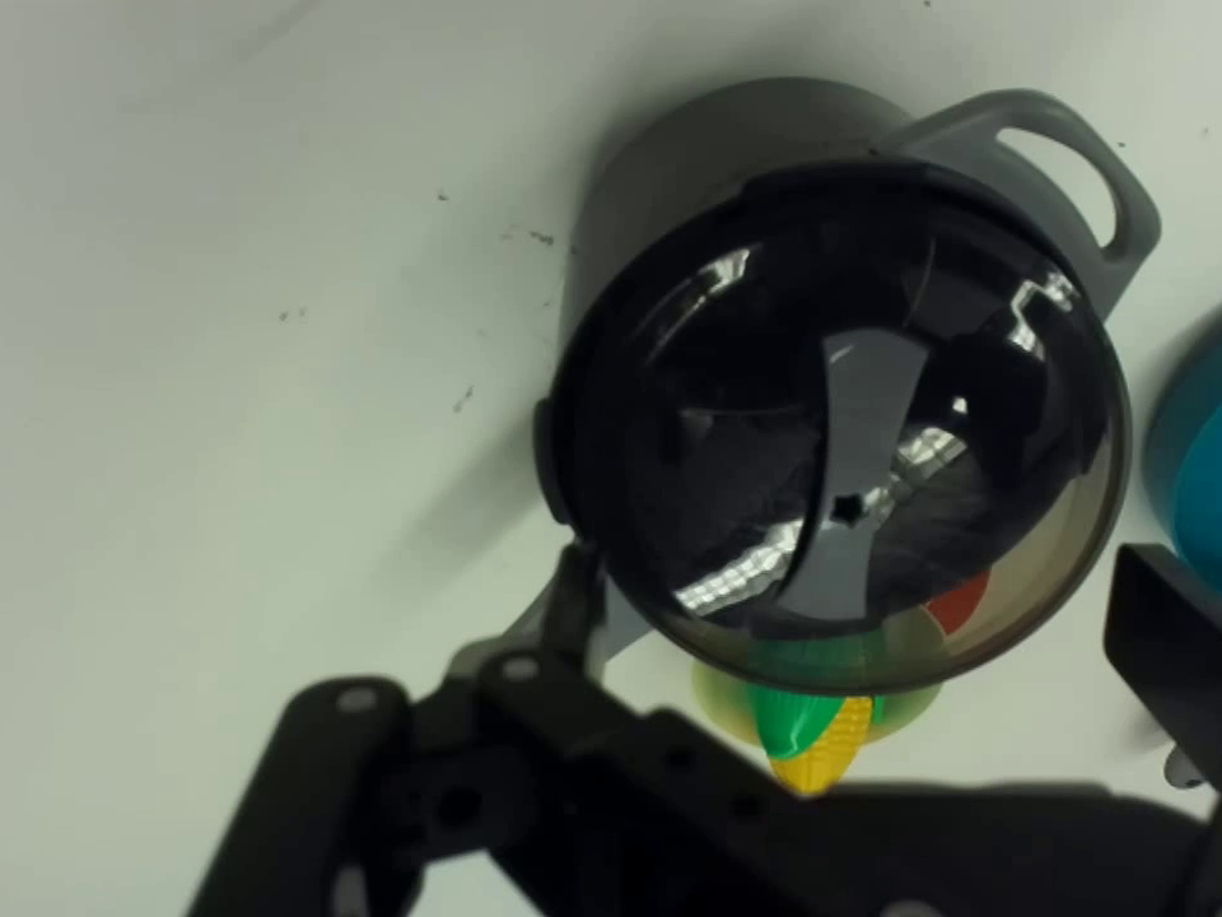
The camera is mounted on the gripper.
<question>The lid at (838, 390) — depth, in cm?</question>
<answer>16.4 cm</answer>
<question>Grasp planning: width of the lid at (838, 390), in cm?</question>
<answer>10.0 cm</answer>
